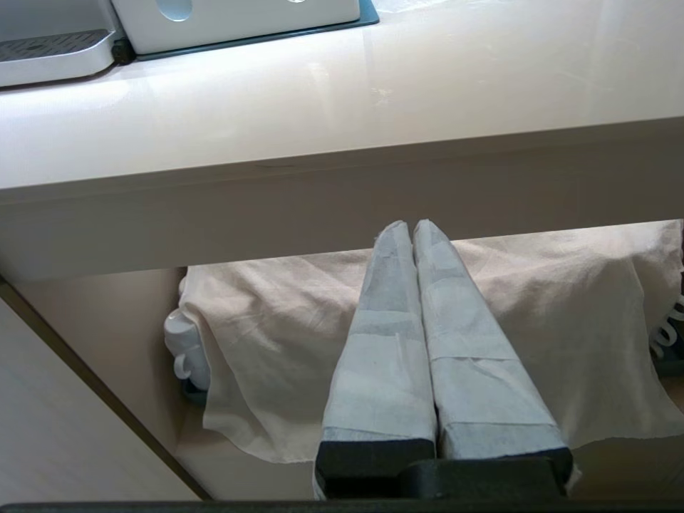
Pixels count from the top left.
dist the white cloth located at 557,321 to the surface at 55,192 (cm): 59.0
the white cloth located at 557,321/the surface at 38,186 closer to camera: surface at 38,186
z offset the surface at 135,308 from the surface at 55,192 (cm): 27.4
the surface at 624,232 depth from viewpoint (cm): 61.0
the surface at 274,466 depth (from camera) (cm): 73.4
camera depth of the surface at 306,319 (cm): 67.1
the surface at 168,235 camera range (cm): 40.5
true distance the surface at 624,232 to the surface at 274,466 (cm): 62.9
